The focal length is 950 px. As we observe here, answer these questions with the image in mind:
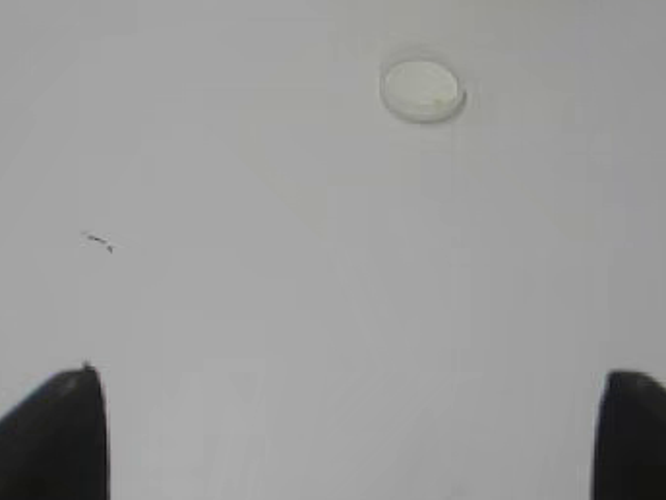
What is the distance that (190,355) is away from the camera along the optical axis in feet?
1.170

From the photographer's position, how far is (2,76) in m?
0.421

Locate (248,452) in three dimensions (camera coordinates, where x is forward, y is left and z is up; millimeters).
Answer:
(338, 29, -70)

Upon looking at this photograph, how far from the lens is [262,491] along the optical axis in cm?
33.1

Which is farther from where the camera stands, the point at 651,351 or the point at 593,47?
the point at 593,47

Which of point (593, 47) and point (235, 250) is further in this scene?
point (593, 47)

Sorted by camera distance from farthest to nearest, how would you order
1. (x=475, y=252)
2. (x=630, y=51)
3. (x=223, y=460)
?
(x=630, y=51) → (x=475, y=252) → (x=223, y=460)

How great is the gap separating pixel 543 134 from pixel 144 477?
226 millimetres

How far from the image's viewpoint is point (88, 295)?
36.6 centimetres

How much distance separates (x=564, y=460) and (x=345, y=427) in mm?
78

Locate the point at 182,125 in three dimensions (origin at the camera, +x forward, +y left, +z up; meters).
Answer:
(0.415, 0.066, 0.055)

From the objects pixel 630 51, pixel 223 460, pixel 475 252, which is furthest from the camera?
pixel 630 51

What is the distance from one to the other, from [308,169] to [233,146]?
3.5 centimetres

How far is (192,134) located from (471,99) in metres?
0.129

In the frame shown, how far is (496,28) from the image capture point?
46.2cm

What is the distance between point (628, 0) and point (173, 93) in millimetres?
235

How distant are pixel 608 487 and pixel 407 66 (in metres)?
0.346

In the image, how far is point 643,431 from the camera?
0.340 feet

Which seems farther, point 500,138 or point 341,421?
point 500,138

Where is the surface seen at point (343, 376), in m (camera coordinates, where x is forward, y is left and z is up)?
(0.356, -0.004, -0.047)

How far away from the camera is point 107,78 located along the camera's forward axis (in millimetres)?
426

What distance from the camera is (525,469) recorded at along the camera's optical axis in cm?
34.1

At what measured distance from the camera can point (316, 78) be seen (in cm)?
43.6
